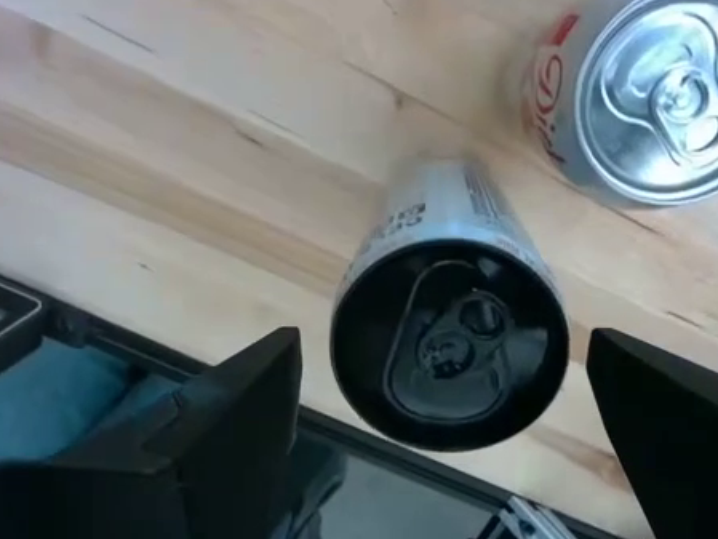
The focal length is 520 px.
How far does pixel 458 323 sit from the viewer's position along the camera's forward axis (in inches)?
4.28

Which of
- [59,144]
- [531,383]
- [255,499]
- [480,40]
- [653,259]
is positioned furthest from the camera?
[59,144]

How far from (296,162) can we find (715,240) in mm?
215

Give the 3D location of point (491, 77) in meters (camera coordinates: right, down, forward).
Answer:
(0.062, -0.089, 0.236)

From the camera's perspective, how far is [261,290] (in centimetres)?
29.3

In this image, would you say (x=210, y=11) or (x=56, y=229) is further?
(x=56, y=229)

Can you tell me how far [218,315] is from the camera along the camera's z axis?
0.994 feet

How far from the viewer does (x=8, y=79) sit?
10.67 inches

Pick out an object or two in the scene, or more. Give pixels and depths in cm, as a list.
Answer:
- silver-topped can (662, 88): 11.9 cm
- black-topped can (450, 317): 10.9 cm

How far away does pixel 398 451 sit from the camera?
32.0 centimetres

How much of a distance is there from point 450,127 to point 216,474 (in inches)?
8.27

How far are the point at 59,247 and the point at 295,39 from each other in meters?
0.174

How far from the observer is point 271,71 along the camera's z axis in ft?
0.821

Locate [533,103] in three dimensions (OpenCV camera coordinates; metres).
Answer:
(0.051, -0.049, 0.147)

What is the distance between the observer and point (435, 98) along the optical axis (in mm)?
243

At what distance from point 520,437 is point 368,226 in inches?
6.15

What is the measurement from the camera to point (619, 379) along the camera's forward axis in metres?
0.090

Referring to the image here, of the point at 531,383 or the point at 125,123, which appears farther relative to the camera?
the point at 125,123
